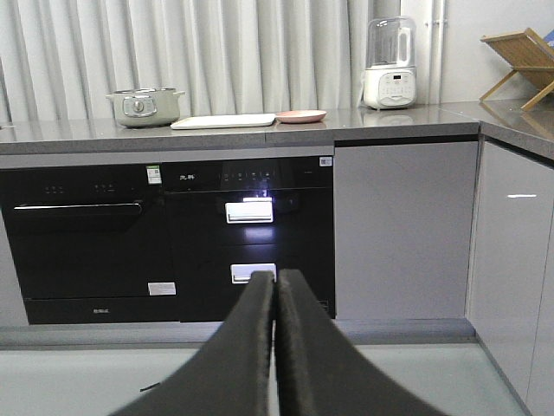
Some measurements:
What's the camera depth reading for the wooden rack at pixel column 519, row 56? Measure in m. About 1.7 metres
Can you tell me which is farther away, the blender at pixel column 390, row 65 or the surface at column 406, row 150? The blender at pixel column 390, row 65
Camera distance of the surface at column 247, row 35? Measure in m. About 1.9 metres
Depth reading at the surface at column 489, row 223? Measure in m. About 1.4 metres
